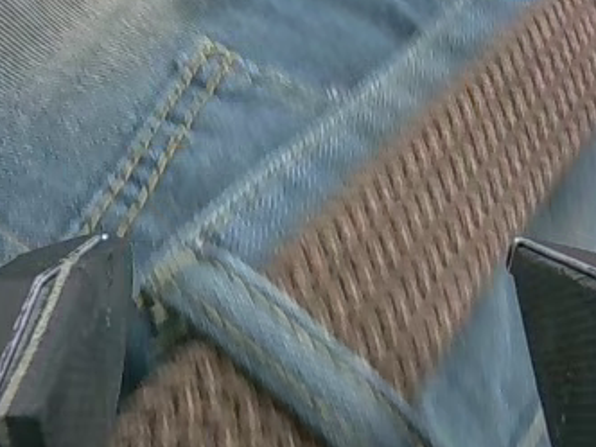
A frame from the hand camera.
(1) Which object, point (x=264, y=15) or point (x=106, y=288), has more distance to the camera?
(A) point (x=264, y=15)
(B) point (x=106, y=288)
Solution: A
(2) Is point (x=214, y=304) nearer to the point the photo was taken from than point (x=92, y=151)?
(A) No
(B) Yes
Solution: B
(3) Point (x=478, y=38) and point (x=469, y=261): which of them is farther from the lens?
(A) point (x=478, y=38)
(B) point (x=469, y=261)
Solution: A
(4) depth of point (x=573, y=133)
(A) 6.6 inches
(B) 12.2 inches
Solution: A
